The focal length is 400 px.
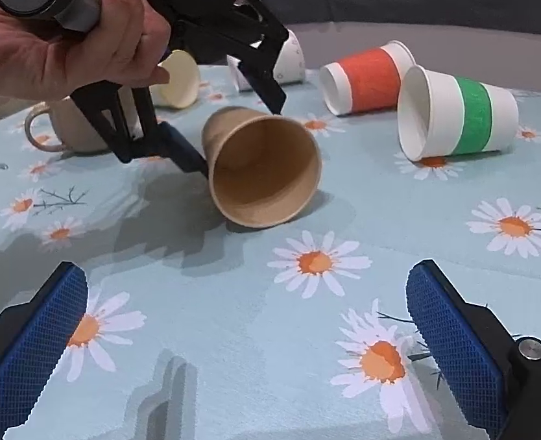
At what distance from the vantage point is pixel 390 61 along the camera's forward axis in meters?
0.37

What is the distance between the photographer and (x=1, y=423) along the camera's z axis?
0.06m

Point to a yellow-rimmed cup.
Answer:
(177, 86)

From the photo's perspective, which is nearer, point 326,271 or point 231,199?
point 326,271

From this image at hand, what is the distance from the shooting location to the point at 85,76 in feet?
0.51

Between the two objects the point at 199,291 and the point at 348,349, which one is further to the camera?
the point at 199,291

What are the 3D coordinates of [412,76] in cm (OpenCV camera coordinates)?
(12.0, -11.4, 29.9)

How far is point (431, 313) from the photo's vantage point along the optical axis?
103 millimetres

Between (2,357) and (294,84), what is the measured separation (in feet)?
1.65

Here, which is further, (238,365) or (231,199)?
(231,199)

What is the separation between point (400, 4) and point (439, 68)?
7.75 inches

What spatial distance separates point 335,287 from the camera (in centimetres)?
20.5

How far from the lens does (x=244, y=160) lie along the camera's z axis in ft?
0.91

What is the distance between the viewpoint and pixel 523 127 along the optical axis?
1.121 feet

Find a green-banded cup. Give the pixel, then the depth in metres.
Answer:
(458, 117), 0.266 metres

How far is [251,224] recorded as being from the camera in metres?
0.25

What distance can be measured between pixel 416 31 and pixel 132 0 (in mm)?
964

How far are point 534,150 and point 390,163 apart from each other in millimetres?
143

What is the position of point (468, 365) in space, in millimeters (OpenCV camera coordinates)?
(46, 35, 81)
